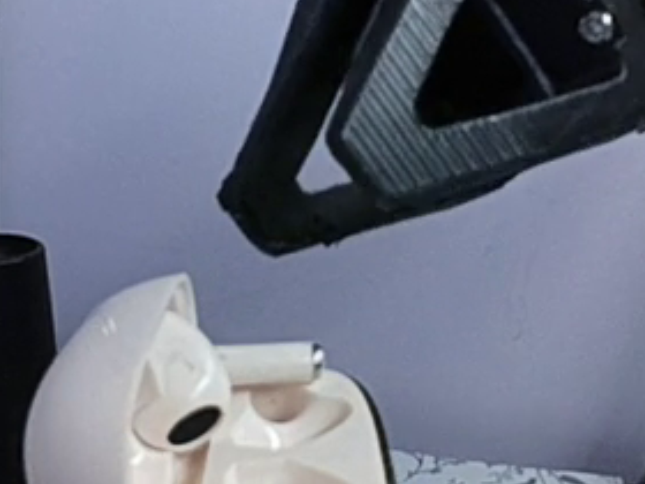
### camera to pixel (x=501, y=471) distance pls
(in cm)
around 68.1 centimeters

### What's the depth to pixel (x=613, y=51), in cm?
around 13.9 centimeters

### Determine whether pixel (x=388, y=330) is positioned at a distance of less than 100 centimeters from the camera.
yes

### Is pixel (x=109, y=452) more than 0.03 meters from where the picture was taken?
yes

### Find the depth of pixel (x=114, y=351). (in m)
around 0.082 meters

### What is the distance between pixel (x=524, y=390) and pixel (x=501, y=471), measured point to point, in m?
around 0.090 meters

